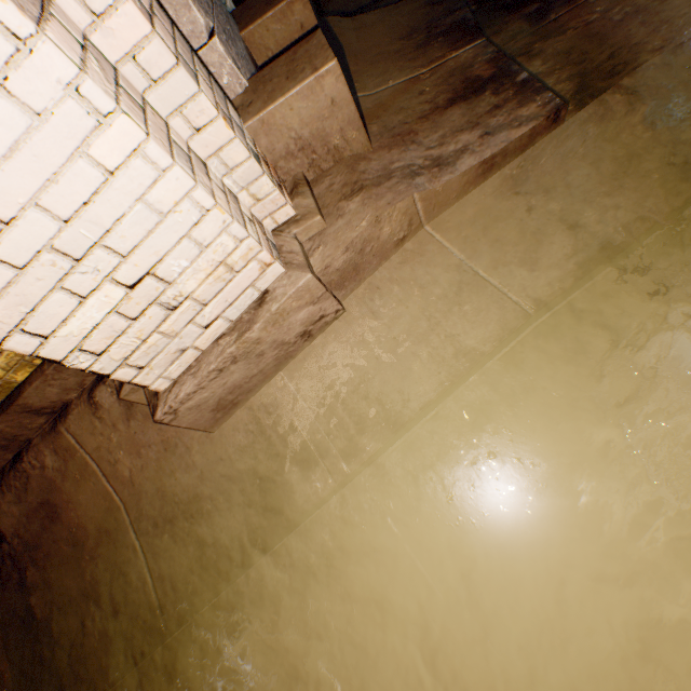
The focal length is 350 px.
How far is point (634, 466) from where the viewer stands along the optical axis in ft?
4.36

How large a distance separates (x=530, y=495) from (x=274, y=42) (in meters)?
2.73

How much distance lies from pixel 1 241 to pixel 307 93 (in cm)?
129

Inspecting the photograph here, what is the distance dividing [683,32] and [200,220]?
2.42 m

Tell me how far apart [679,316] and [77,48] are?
2.26 metres

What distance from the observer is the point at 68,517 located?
2.09m

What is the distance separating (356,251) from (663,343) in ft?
4.49

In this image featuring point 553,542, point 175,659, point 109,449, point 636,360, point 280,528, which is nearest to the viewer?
point 553,542

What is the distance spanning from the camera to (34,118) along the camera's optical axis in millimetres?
864

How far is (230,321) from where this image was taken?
5.41ft

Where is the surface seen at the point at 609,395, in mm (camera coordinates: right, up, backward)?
(1101, -209, -1441)

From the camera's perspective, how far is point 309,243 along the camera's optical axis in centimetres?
175

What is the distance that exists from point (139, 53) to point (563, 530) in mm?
2228

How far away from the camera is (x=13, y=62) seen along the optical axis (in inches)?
31.1

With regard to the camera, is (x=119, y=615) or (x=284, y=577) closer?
(x=284, y=577)

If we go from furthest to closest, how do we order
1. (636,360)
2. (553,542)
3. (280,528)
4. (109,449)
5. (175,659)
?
(109,449) > (175,659) > (280,528) > (636,360) > (553,542)

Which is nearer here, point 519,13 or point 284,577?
point 284,577

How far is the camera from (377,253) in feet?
5.90

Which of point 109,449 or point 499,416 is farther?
point 109,449

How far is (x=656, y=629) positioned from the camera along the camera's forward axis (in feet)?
3.81

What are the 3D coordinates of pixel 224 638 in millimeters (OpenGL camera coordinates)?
(-609, -1469, -1731)

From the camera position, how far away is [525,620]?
1303 millimetres

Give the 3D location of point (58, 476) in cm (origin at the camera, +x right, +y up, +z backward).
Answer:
(-175, -80, -211)
